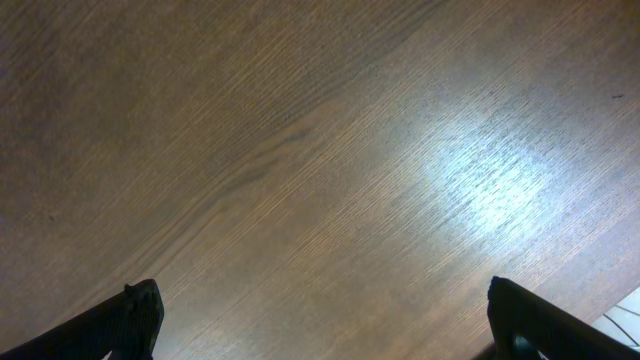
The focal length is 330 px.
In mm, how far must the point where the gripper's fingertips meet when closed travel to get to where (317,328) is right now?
258

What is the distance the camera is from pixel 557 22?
0.274m

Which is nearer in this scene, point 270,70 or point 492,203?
point 270,70

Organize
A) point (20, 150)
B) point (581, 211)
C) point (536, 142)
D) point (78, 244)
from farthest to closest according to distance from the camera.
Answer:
1. point (581, 211)
2. point (536, 142)
3. point (78, 244)
4. point (20, 150)

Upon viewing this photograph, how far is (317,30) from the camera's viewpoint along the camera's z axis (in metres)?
0.254

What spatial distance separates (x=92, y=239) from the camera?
0.902ft

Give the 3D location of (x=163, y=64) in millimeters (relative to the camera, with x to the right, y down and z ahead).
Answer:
(-118, -88, 247)

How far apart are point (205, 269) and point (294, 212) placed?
97 mm

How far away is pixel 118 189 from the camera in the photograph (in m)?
0.267

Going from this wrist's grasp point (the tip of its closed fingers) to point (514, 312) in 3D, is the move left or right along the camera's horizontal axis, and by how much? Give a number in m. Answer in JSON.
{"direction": "right", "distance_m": 0.050}

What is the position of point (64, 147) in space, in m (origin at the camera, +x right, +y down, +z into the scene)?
(-0.200, -0.025, 0.254)

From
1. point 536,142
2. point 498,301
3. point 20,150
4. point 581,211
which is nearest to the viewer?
point 498,301

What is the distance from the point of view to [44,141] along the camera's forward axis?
251 millimetres

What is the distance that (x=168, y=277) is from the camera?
0.958 feet

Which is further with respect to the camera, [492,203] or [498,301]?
[492,203]

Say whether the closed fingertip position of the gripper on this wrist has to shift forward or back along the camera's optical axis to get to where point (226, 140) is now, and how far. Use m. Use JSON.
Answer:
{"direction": "forward", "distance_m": 0.173}

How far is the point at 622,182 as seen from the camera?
0.322 metres

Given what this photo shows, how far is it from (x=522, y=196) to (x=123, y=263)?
37.6 cm

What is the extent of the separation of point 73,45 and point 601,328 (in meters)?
0.586

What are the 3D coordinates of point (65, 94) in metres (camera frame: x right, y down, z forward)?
(-0.192, -0.064, 0.245)

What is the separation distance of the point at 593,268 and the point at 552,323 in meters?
0.377

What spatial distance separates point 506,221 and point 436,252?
0.249 ft

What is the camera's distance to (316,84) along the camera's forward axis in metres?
0.265

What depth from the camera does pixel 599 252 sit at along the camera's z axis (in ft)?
1.120

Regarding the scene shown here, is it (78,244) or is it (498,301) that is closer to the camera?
(498,301)

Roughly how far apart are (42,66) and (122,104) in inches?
2.33

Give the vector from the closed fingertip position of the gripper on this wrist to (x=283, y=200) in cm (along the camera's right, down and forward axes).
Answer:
(-2.9, -1.6, 19.2)
